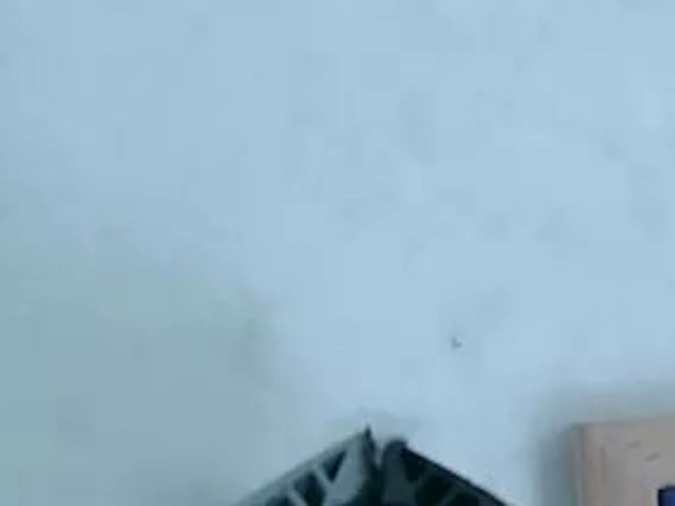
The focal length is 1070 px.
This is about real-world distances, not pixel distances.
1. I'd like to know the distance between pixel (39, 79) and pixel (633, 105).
About 8.8 cm
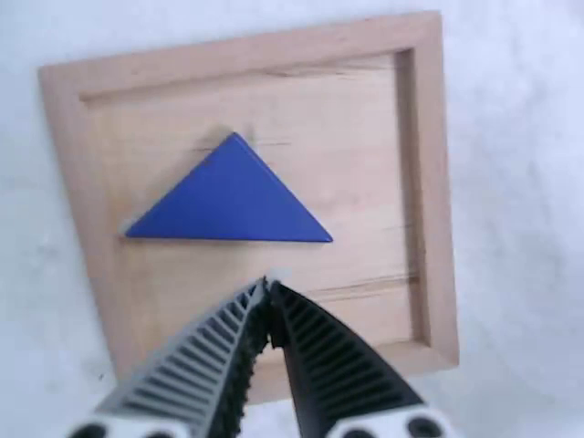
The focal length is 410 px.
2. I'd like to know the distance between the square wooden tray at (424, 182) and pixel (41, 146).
About 13.3 cm
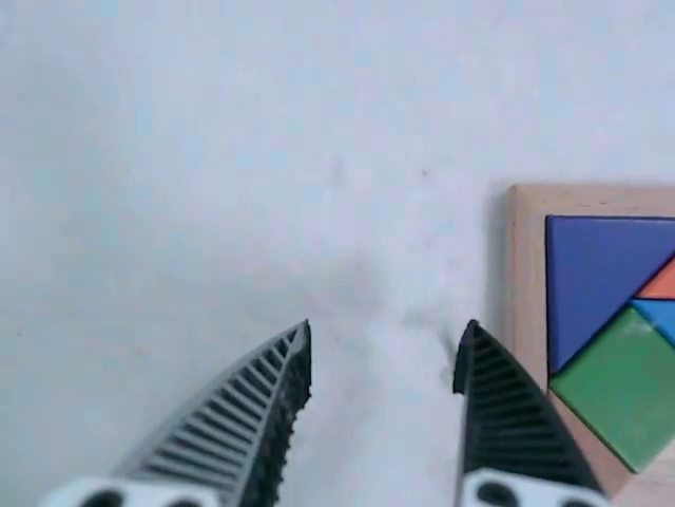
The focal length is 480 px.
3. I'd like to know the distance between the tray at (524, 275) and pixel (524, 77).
About 6.7 cm
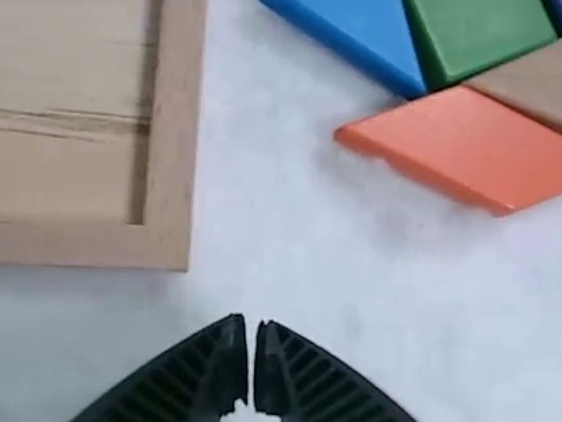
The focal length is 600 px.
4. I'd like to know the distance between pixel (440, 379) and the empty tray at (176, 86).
About 8.7 cm
